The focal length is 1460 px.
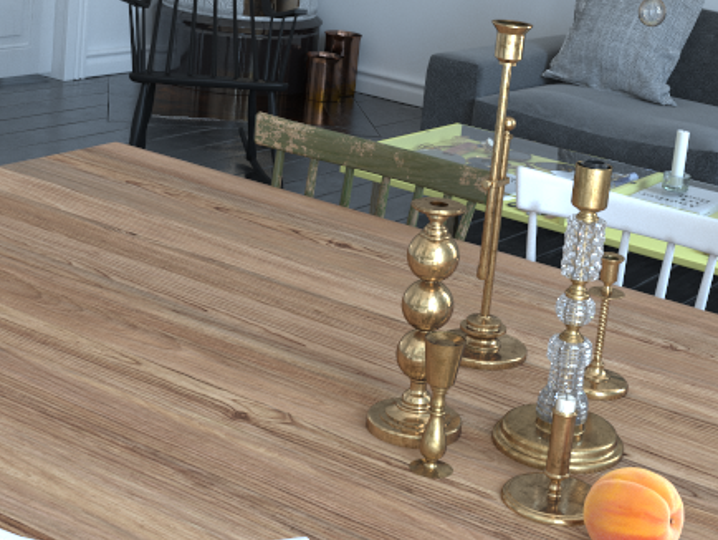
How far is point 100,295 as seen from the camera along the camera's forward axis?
1.87 m

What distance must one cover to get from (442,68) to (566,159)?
292 inches

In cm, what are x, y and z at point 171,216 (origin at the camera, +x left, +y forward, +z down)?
(28, 222, -8)

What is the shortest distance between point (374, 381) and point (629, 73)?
3.79m

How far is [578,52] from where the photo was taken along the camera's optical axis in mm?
5358

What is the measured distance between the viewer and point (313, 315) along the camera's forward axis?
73.6 inches

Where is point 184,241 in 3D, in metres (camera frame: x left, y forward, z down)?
(0.24, 2.11, -0.04)

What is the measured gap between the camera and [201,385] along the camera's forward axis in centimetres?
163

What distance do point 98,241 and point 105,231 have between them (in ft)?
0.16

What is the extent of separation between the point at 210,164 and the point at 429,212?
154 inches

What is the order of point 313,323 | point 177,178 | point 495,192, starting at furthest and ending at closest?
point 177,178 → point 313,323 → point 495,192

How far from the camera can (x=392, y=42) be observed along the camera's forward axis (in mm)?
6701

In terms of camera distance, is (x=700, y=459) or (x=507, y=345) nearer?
(x=700, y=459)

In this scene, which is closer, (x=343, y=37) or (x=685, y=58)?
(x=685, y=58)

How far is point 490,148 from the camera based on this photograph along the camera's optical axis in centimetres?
1192

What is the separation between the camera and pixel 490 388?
5.55 ft

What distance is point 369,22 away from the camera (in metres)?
6.75

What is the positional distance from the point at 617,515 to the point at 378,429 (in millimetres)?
318

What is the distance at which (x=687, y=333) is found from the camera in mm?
1910

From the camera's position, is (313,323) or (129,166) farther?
(129,166)

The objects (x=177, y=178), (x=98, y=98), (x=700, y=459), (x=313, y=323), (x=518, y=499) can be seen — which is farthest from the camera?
(x=98, y=98)

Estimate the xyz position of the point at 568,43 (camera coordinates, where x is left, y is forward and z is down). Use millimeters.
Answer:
(-785, 5398, -846)

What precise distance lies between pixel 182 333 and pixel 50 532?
50 cm
